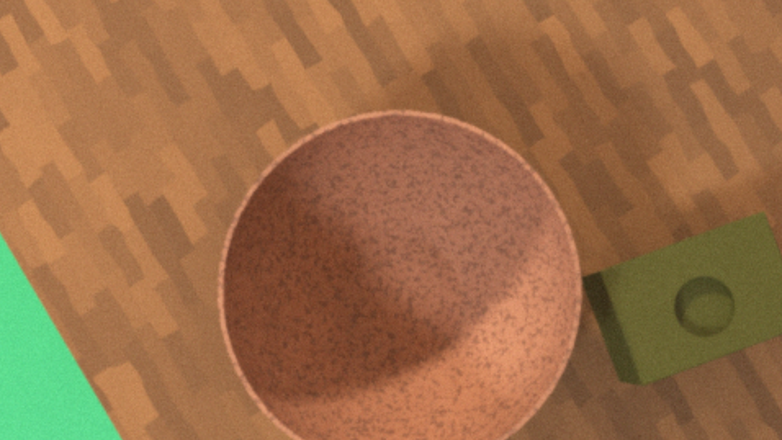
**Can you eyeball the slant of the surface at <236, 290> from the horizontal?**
78°

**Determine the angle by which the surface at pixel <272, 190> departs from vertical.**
11°

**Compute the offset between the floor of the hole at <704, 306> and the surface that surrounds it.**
5 mm

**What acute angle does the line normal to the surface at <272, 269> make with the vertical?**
56°

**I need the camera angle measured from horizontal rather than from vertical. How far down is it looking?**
83°

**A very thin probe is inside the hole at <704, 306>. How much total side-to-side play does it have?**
25 mm

